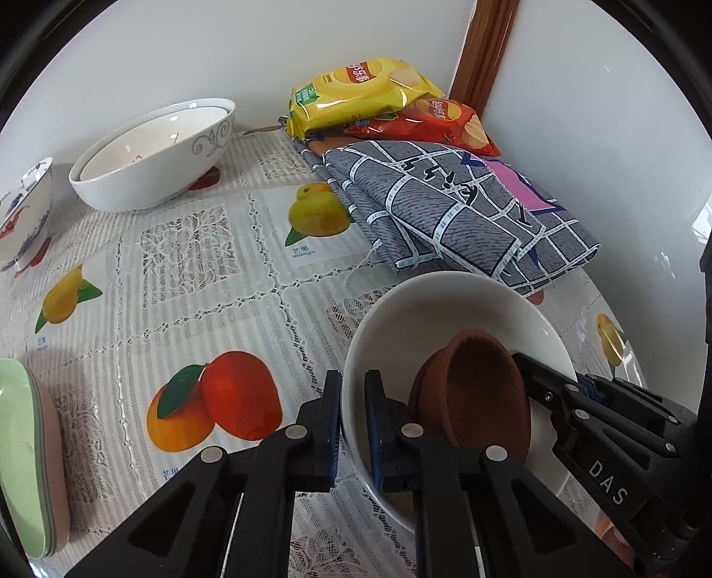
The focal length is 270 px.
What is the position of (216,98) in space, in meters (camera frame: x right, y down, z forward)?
(-0.160, -0.249, 0.221)

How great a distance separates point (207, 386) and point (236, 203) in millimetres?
156

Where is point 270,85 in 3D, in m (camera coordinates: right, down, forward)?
(-0.116, -0.322, 0.281)

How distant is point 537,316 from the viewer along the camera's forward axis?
0.121 meters

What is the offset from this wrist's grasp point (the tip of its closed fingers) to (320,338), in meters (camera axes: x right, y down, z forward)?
(-0.018, -0.018, 0.031)

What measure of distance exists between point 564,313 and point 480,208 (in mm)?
131

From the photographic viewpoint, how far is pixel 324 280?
18.4 cm

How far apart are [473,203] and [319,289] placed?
16.4 cm

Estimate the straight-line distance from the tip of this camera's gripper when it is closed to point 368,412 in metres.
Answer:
0.044

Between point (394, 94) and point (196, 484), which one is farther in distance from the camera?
point (394, 94)

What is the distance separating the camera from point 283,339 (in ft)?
0.515

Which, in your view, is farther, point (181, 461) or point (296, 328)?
point (296, 328)

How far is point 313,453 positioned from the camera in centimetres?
7.1

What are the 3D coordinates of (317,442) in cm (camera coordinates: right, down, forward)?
(-1.0, 4.0, 7.5)

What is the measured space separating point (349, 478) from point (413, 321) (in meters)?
0.086

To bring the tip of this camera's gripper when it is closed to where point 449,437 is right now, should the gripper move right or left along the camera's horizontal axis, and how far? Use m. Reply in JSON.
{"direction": "right", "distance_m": 0.034}

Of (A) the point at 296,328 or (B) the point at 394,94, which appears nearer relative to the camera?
(A) the point at 296,328

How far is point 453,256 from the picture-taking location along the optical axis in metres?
0.149

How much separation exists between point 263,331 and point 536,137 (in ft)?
1.717

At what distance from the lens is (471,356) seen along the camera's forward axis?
0.118 metres

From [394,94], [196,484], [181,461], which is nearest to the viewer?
[196,484]

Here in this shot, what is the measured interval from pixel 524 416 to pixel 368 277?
0.133 m

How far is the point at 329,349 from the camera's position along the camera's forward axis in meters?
0.158

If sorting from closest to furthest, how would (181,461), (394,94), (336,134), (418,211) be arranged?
(181,461)
(418,211)
(394,94)
(336,134)

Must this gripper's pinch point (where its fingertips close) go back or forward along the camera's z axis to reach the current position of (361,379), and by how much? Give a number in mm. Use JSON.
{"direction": "back", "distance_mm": 33}

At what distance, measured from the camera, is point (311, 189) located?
0.227 m

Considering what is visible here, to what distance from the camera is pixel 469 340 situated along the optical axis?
0.111m
